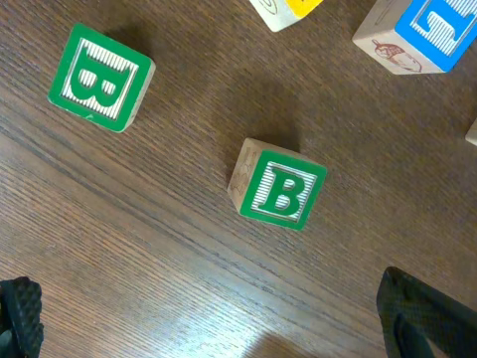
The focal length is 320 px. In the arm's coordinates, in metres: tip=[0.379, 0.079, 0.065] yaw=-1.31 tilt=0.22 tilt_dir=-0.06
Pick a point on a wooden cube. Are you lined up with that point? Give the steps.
Wooden cube: pixel (281, 16)
Where the gripper would land: (188, 209)
Error right in the picture ≈ 0.037 m
Error up in the picture ≈ 0.088 m
Picture right, in the arm's axes = (cos(yaw), sin(yaw)) = (cos(-1.31), sin(-1.31)) = (0.258, -0.966)
Picture up, in the arm's axes = (-sin(yaw), cos(yaw)) = (0.966, 0.258)
Move = error right × picture right + error up × picture up = 0.037 × (0.258, -0.966) + 0.088 × (0.966, 0.258) = (0.095, -0.013) m
Goal = tip + move = (0.379, 0.079) + (0.095, -0.013) = (0.474, 0.066) m
Distance to move = √(0.095² + (-0.013)²) = 0.096 m
Lined up (within 0.02 m)? 0.096 ≥ 0.02, so no
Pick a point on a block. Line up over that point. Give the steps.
Block: pixel (104, 71)
Where the gripper would land: (188, 209)
Error right in the picture ≈ -0.031 m
Error up in the picture ≈ 0.065 m
Picture right, in the arm's axes = (cos(yaw), sin(yaw)) = (cos(-1.31), sin(-1.31)) = (0.258, -0.966)
Picture up, in the arm's axes = (-sin(yaw), cos(yaw)) = (0.966, 0.258)
Move = error right × picture right + error up × picture up = -0.031 × (0.258, -0.966) + 0.065 × (0.966, 0.258) = (0.055, 0.047) m
Goal = tip + move = (0.379, 0.079) + (0.055, 0.047) = (0.434, 0.126) m
Distance to move = √(0.055² + 0.047²) = 0.072 m
Lined up before the move (within 0.02 m)? 0.072 ≥ 0.02, so no
